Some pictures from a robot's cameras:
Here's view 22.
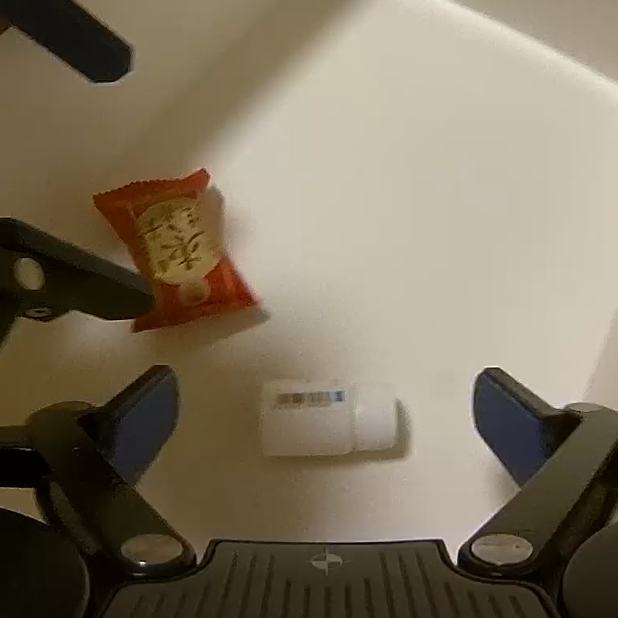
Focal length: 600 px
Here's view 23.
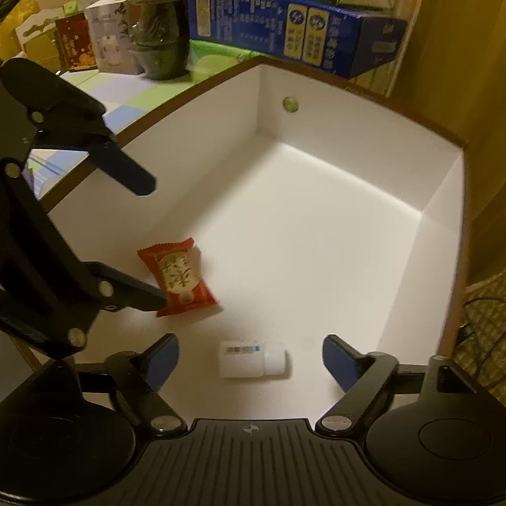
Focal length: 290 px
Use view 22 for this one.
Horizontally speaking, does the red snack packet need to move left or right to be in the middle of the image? right
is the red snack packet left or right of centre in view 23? left
